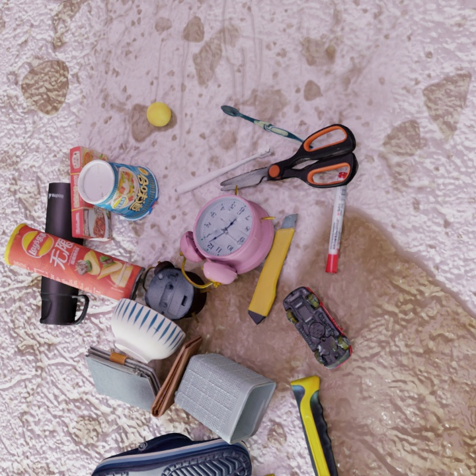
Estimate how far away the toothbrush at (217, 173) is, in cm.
95.7
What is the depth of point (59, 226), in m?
1.017
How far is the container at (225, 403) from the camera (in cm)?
88.4
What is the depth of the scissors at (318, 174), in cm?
90.6
